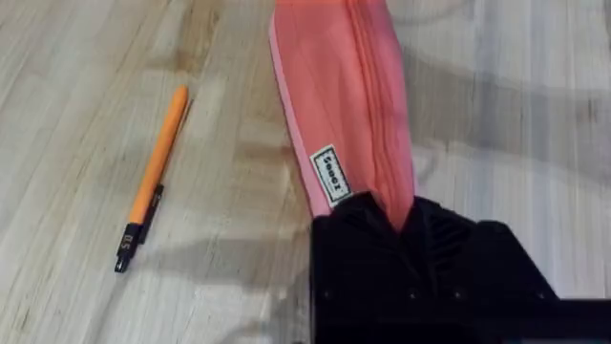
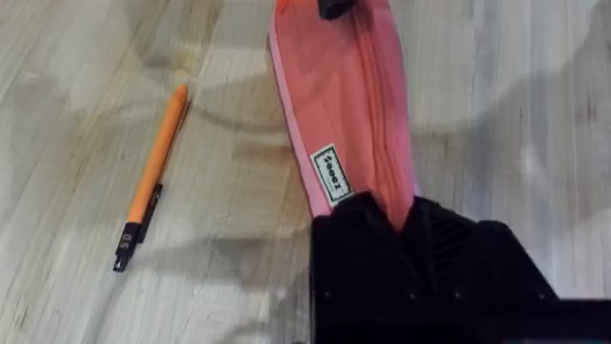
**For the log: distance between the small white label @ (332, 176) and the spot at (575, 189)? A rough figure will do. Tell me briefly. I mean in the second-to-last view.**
They're about 213 mm apart.

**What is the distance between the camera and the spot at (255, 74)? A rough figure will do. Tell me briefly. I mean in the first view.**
Approximately 291 mm.

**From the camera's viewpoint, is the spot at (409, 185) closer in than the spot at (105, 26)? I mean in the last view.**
Yes.

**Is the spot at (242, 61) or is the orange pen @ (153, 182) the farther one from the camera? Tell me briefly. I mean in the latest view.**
I think the spot at (242, 61).

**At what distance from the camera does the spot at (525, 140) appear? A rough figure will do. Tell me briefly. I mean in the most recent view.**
It's about 292 mm away.

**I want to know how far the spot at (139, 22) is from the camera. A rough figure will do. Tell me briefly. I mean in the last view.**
It's roughly 297 mm from the lens.

